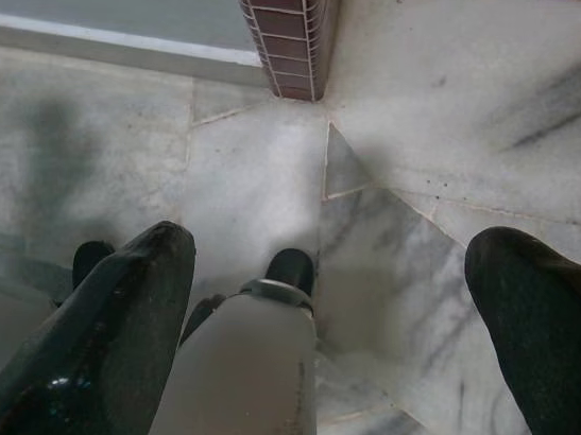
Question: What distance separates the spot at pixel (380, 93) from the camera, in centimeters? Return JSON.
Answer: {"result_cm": 63.4}

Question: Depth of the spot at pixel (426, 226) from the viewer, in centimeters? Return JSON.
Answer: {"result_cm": 62.3}

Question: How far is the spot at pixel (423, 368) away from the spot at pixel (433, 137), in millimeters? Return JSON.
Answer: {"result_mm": 334}

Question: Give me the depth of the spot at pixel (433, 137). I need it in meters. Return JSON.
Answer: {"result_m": 0.627}

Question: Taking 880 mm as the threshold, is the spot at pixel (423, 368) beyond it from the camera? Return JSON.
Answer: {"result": false}

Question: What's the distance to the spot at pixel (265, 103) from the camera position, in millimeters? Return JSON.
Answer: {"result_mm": 649}

